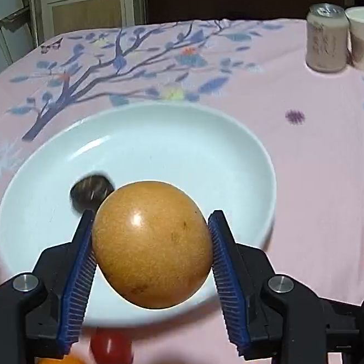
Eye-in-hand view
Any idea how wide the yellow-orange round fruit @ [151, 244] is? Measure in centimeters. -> Just about 4 centimeters.
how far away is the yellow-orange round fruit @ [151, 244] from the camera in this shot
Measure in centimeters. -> It's 10 centimeters away.
